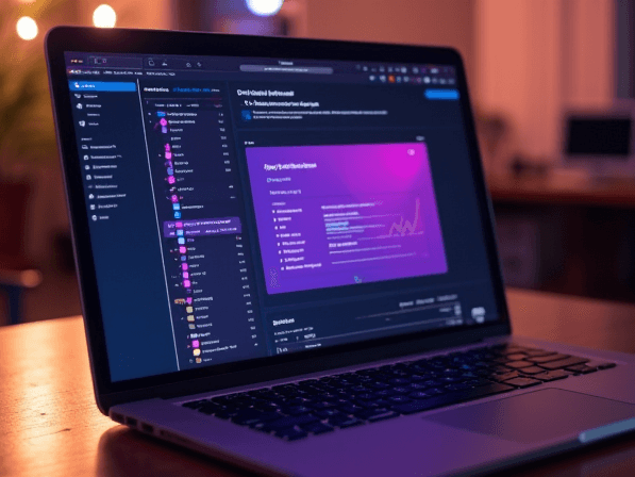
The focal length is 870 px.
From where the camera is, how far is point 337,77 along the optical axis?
2.78 feet

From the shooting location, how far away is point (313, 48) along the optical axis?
838 millimetres

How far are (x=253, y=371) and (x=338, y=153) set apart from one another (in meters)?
0.22

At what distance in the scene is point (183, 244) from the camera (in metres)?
0.71

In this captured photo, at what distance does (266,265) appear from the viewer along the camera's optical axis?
0.75 metres

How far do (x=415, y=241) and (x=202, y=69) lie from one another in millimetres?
259

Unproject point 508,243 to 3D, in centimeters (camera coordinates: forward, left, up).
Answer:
(414, -91, -2)

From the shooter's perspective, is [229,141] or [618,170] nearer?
[229,141]

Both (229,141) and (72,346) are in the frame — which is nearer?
(229,141)

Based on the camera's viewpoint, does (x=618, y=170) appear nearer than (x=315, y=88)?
No

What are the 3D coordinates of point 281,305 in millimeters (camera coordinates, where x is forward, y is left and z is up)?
(749, 31, -57)

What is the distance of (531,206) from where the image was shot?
433 centimetres

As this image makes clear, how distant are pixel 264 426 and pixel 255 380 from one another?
0.14 meters

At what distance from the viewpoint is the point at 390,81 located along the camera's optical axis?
88cm

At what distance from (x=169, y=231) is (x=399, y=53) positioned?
34cm

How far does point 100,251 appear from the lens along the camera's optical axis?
675 millimetres

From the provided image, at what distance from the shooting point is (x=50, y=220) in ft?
17.6

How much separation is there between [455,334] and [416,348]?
0.05m

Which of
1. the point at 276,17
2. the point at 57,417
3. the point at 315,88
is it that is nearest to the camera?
the point at 57,417

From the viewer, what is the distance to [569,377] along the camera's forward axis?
72 centimetres

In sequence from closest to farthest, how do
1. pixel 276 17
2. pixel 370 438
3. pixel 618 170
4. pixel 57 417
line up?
pixel 370 438 < pixel 57 417 < pixel 618 170 < pixel 276 17

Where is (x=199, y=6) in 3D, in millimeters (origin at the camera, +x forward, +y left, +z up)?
(5220, 710, 1391)

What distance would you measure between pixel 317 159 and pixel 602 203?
2776mm
